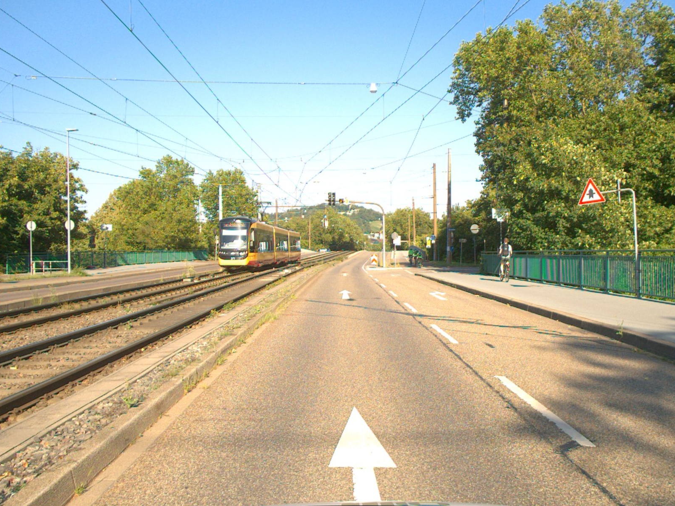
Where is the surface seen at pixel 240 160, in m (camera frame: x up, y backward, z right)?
(5.84, -45.19, -6.42)

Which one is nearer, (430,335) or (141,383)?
(141,383)

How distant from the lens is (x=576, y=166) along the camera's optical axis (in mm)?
31156

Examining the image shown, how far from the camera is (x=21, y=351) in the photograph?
9.96 meters

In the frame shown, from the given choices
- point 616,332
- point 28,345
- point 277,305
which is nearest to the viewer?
point 28,345

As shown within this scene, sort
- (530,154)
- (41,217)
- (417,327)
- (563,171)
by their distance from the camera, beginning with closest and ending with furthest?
(417,327) < (563,171) < (530,154) < (41,217)

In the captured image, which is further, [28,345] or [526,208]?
[526,208]

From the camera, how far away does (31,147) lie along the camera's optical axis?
46.7 m

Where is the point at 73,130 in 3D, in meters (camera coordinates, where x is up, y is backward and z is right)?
(7.09, -42.05, -16.11)

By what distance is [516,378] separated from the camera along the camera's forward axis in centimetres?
831

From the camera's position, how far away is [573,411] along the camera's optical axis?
6.60 metres

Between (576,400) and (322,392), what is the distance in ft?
8.88

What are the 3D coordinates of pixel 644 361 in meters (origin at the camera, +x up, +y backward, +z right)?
(-1.48, -9.63, 4.40)

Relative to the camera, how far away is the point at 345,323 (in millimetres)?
14419

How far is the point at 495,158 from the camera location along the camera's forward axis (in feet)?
135

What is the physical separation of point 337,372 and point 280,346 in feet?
7.97

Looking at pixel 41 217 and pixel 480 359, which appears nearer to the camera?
pixel 480 359

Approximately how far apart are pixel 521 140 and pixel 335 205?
2544 centimetres

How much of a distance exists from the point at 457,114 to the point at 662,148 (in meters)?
14.9

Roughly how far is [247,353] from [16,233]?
38.7 meters

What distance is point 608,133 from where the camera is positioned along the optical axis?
1482 inches

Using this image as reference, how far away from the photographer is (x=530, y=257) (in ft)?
102

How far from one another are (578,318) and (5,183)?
41.1 meters
